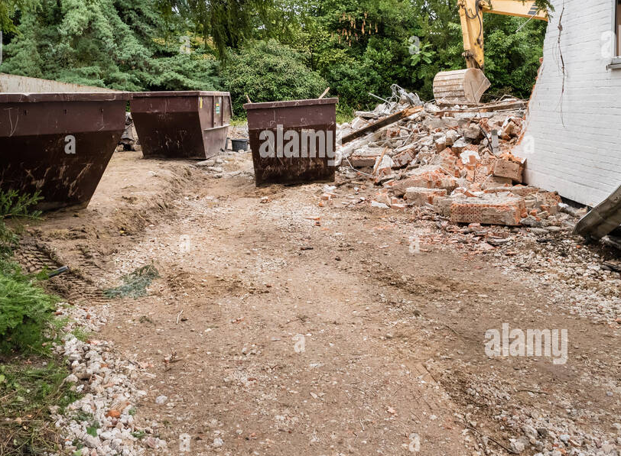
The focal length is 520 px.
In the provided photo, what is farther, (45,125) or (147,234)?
(147,234)

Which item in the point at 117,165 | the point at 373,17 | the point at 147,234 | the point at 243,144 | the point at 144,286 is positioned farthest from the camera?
the point at 373,17

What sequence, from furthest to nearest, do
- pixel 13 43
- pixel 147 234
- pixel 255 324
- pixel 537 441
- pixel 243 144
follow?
pixel 13 43 → pixel 243 144 → pixel 147 234 → pixel 255 324 → pixel 537 441

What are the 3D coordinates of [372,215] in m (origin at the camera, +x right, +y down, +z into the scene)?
(0.90, -0.21, 7.69)

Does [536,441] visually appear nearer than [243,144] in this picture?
Yes

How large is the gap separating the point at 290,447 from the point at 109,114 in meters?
4.78

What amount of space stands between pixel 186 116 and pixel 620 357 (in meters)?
9.55

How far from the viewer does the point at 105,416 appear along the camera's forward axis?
2.84 meters

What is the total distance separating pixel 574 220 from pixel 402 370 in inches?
187

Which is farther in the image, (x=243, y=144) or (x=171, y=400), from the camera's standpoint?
(x=243, y=144)

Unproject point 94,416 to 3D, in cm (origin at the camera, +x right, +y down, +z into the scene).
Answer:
(-114, 99, 281)

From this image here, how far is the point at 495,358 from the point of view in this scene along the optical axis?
369 centimetres

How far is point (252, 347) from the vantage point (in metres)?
3.74

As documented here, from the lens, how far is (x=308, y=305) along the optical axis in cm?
452

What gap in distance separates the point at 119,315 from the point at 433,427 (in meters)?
2.61

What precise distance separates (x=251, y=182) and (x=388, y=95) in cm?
1655

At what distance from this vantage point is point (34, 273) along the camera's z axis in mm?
4556

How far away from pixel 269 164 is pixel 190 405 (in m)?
6.64

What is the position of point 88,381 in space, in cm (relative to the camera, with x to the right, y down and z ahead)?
(-133, 91, 317)

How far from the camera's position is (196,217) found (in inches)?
305

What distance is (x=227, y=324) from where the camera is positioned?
4117mm

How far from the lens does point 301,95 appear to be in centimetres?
2263

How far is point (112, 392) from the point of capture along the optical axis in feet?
10.1
